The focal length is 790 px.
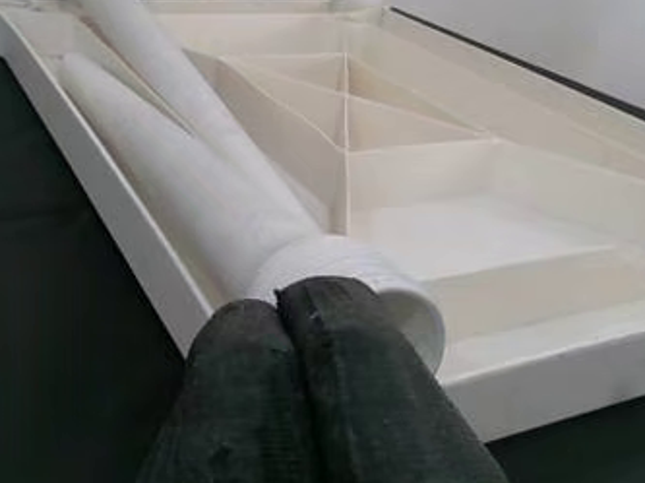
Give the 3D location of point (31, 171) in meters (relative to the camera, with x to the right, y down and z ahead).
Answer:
(-0.148, -0.035, 0.389)

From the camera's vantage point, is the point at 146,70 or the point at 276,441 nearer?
the point at 276,441

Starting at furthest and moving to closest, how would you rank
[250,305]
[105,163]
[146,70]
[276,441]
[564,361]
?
[146,70]
[105,163]
[564,361]
[250,305]
[276,441]

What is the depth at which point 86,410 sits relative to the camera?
0.26 meters

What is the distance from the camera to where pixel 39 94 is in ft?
1.37

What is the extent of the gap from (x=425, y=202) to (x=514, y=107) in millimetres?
114

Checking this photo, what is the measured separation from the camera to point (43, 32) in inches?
18.64

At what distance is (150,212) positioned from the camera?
30.1 cm

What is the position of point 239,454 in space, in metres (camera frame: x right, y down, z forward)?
(-0.007, 0.017, 0.062)

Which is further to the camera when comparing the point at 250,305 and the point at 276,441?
the point at 250,305

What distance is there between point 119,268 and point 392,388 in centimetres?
27.2

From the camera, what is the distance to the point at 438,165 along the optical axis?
40.4cm

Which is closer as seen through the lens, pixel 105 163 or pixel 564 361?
pixel 564 361

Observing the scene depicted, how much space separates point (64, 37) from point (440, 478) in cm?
46.7

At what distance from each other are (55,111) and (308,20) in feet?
0.81

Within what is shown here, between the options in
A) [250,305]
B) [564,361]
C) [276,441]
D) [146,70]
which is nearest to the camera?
[276,441]

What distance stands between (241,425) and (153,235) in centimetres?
20.6

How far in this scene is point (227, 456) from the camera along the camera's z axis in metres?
0.06

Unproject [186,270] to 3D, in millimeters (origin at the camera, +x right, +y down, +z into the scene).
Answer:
(-42, 9, 244)

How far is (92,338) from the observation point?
0.943ft

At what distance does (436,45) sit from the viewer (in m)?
0.56

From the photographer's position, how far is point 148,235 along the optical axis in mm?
269

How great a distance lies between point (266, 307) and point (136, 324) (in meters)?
0.22
